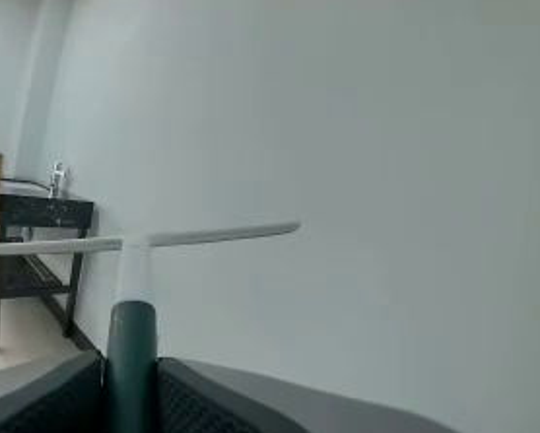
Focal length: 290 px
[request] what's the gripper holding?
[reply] it's holding a t-shaped tool that looks like a squeegee by its handle.
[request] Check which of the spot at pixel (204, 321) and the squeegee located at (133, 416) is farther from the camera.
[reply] The spot at pixel (204, 321).
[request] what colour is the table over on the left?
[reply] the table is black.
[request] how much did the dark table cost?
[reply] i can't tell the table's price from a photo.
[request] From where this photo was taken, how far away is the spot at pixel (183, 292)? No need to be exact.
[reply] 101 cm.
